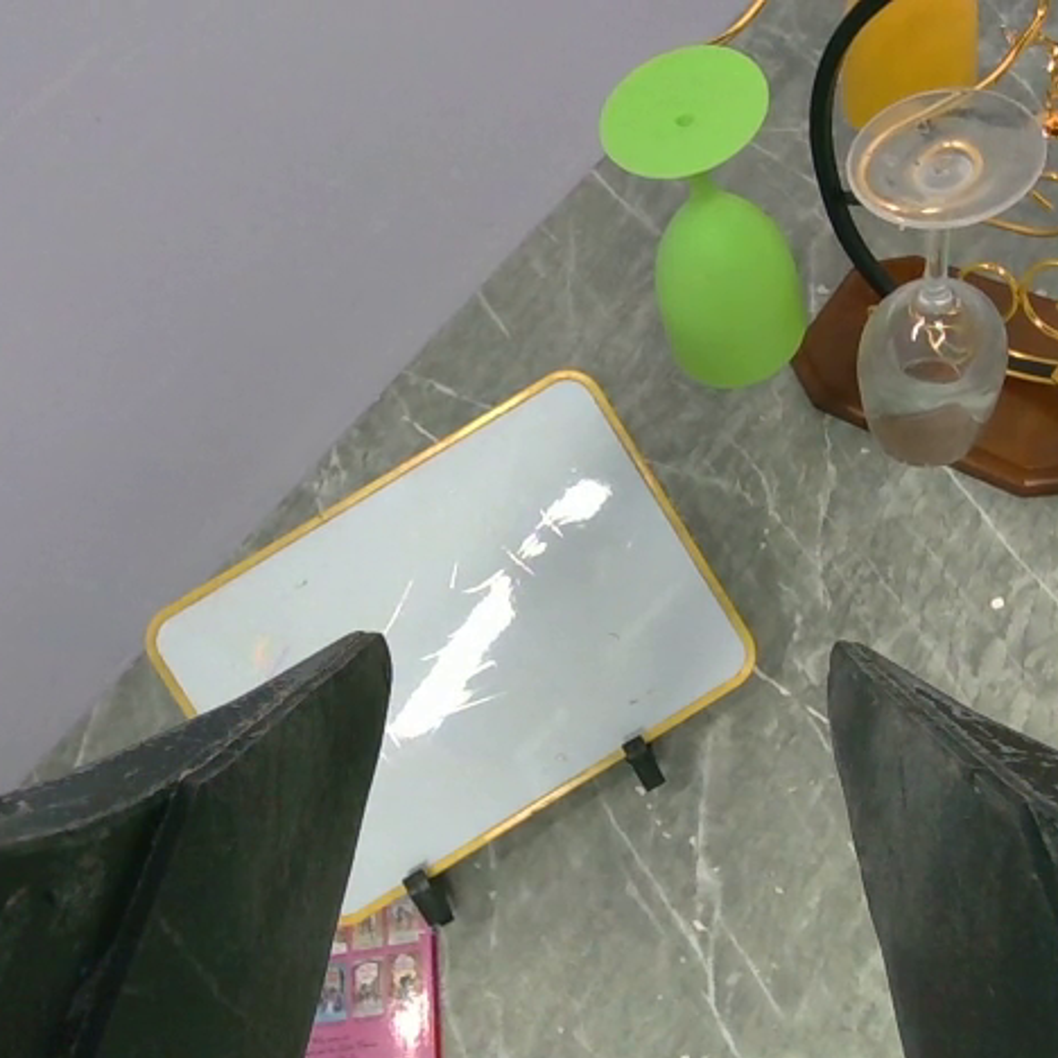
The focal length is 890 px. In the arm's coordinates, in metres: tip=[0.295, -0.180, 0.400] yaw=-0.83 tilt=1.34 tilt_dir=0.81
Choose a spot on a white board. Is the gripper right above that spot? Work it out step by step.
White board: pixel (554, 616)
Where the gripper would land: (821, 888)
Gap right in the picture ≈ -0.132 m
Gap up in the picture ≈ 0.144 m
Picture right, in the arm's axes = (cos(yaw), sin(yaw)) = (cos(-0.83), sin(-0.83)) = (0.675, -0.738)
Picture up, in the arm's axes = (-sin(yaw), cos(yaw)) = (0.738, 0.675)
Move = gap right × picture right + gap up × picture up = -0.132 × (0.675, -0.738) + 0.144 × (0.738, 0.675) = (0.017, 0.195) m
New position = tip + move = (0.295, -0.180) + (0.017, 0.195) = (0.312, 0.015) m
Distance to move = √(0.017² + 0.195²) = 0.196 m
Lined up (within 0.02 m)? 0.196 ≥ 0.02, so no
